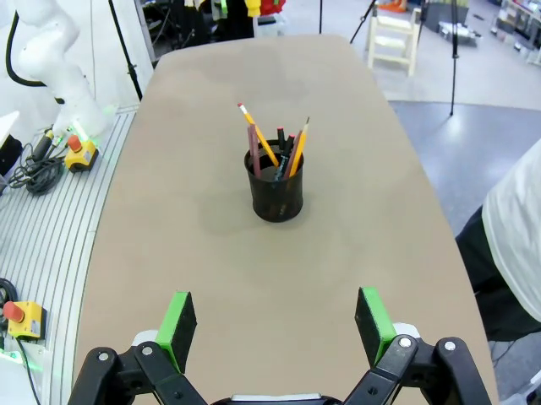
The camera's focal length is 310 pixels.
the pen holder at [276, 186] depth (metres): 0.412
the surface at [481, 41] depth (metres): 3.109
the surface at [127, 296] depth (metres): 0.418
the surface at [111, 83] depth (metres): 1.796
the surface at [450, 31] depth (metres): 2.901
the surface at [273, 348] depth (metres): 0.366
